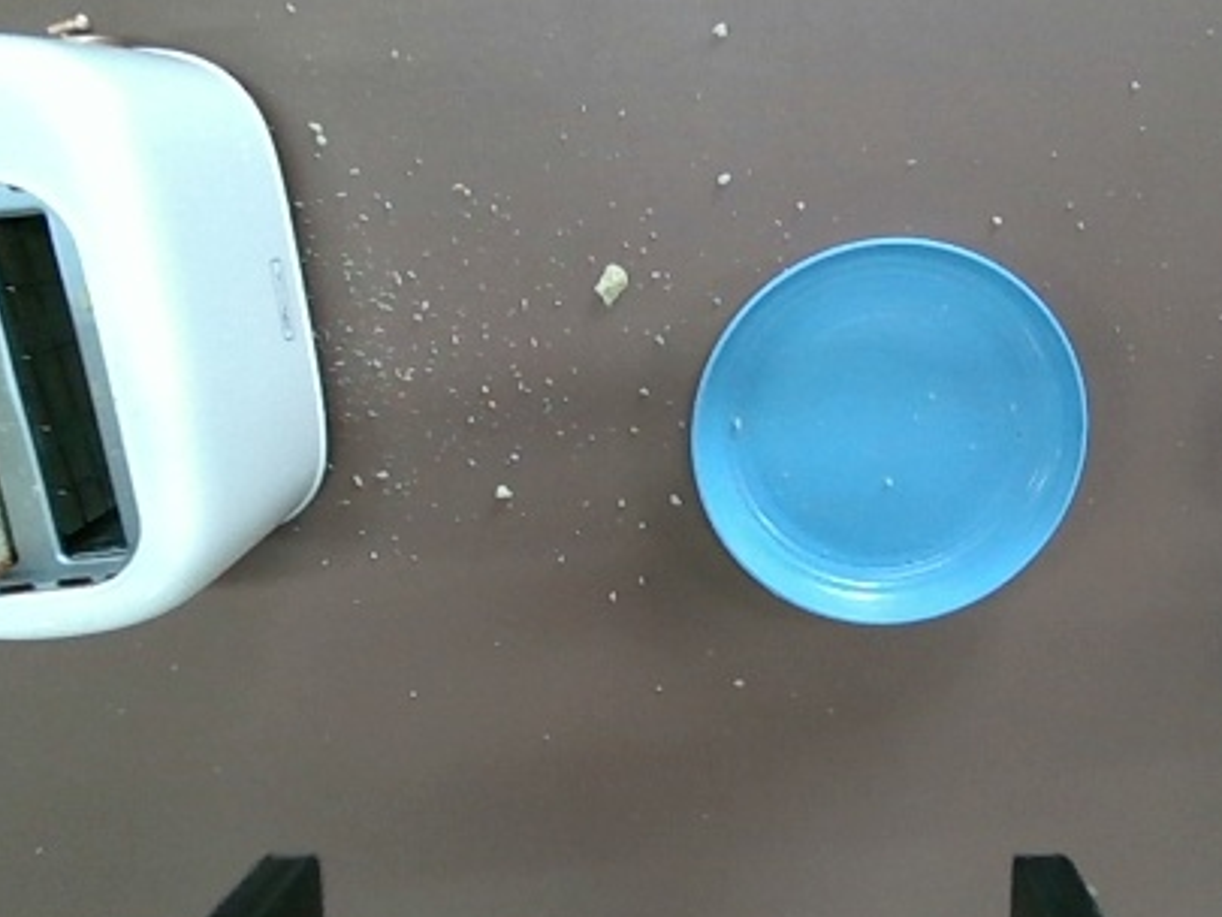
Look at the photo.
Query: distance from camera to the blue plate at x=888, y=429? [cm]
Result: 59.8 centimeters.
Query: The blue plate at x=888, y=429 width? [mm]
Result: 199 millimeters.
